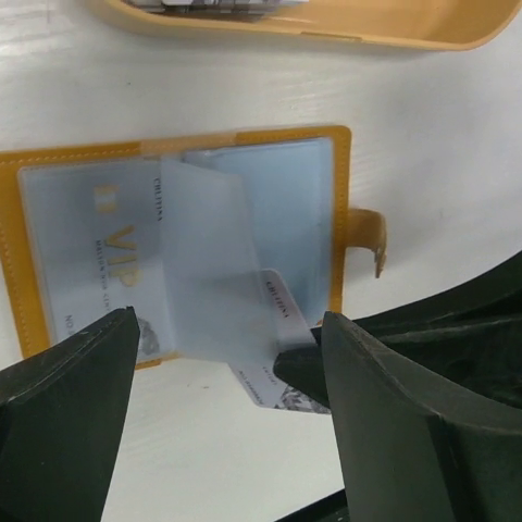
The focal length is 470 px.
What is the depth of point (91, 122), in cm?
18.2
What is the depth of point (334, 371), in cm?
12.8
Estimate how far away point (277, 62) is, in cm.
20.4
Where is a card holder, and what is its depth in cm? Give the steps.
Pixel: (148, 225)
Opposite edges: (3, 268), (384, 235)
Span in the image = √((384 − 3)² + (268 − 235)²) = 382 px
Actual span ≈ 17.9 cm
Distance from the camera = focal length × actual span ÷ span in the image = 470 × 17.9 ÷ 382 = 22.0 cm
